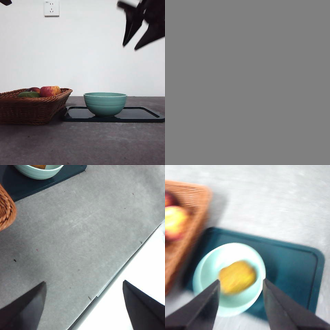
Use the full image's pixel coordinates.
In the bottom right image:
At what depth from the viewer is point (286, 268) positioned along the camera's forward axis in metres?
0.305

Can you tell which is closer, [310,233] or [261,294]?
[261,294]

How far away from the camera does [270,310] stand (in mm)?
100

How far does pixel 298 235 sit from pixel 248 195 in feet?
0.539

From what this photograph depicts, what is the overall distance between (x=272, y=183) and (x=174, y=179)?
0.983 ft

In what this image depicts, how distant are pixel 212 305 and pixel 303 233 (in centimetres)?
27.5

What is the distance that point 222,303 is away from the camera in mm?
258

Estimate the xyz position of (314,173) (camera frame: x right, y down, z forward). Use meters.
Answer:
(0.159, -0.178, 0.381)

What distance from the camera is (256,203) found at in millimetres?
381

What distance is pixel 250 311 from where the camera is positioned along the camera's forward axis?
286 millimetres

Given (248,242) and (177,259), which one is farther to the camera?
(248,242)

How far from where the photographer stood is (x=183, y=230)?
32.8 centimetres

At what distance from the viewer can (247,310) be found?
28.8 centimetres

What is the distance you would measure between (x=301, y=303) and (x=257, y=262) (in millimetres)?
105

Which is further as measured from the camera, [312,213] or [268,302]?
[312,213]

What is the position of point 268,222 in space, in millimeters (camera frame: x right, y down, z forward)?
(47, -57, 354)

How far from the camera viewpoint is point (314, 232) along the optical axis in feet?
1.064

